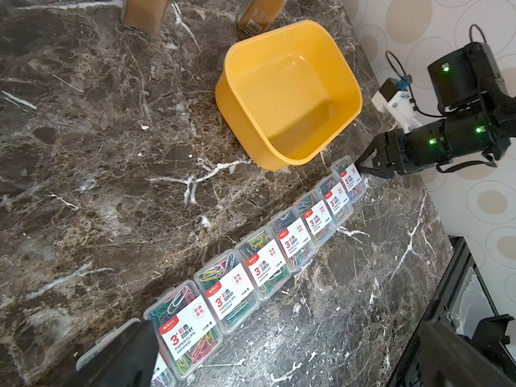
the yellow box at (288, 90) observed depth ... 45.8 centimetres
jaw alignment to the yellow box at (288, 90) ... 0.3 centimetres right and 0.5 centimetres up
